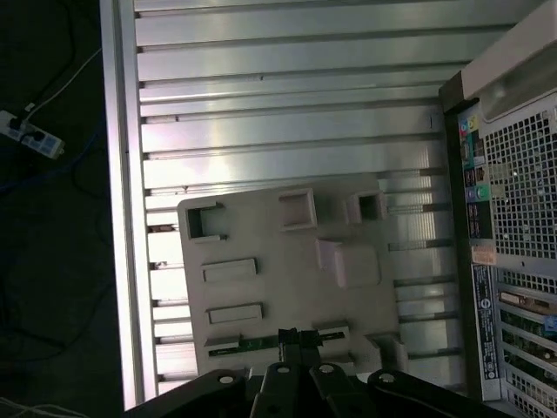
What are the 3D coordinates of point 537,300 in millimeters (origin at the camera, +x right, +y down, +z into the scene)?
(228, 77, 299)

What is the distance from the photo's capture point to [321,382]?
0.108 meters

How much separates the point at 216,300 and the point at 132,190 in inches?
5.88

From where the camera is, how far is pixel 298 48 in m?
0.382

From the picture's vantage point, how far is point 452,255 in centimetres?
37.6

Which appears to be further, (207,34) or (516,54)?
(207,34)

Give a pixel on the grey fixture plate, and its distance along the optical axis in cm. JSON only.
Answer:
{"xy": [279, 262], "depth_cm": 36.5}

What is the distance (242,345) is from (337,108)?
273mm

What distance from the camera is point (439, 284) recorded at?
1.230ft

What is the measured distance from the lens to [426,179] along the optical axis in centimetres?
37.9

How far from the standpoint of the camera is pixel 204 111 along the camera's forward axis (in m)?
0.377

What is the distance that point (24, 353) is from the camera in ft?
3.829

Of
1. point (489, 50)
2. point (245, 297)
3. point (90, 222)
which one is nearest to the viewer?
point (489, 50)

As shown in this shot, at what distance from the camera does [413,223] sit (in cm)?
37.7

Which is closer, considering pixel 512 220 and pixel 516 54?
pixel 516 54

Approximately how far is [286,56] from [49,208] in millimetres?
1150

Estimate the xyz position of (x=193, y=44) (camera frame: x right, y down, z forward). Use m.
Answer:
(-0.094, -0.187, 0.380)

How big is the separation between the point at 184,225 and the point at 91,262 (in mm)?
1033
